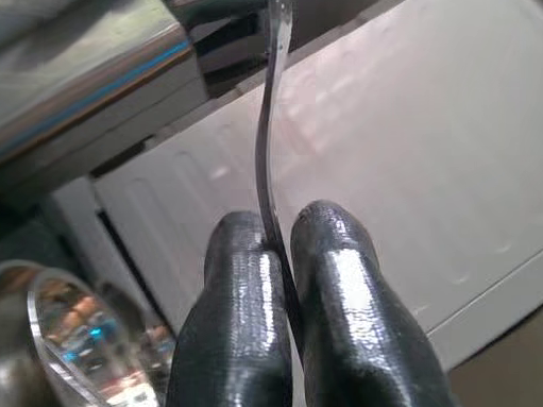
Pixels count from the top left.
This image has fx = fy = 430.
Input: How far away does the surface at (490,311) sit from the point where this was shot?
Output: 69 cm
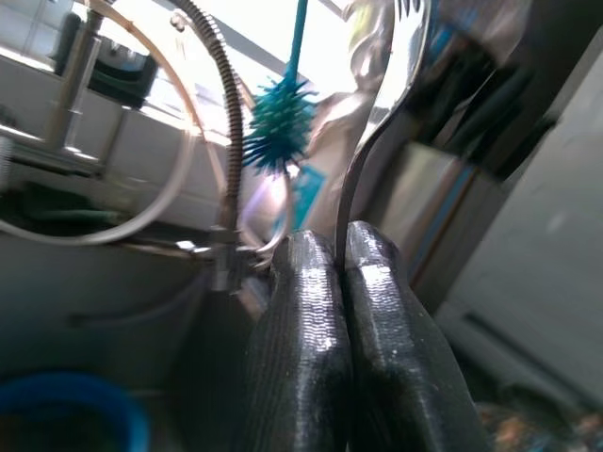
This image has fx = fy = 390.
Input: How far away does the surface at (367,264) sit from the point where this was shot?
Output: 8 cm
